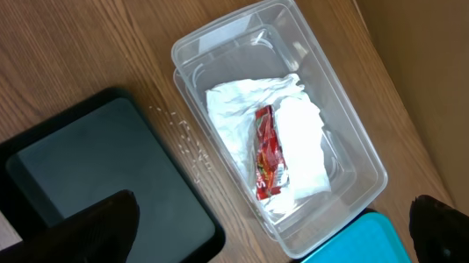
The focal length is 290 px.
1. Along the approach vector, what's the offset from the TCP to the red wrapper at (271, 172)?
25.5 centimeters
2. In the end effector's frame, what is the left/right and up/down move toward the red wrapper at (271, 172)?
left by 0.6 centimeters, then down by 19.3 centimeters
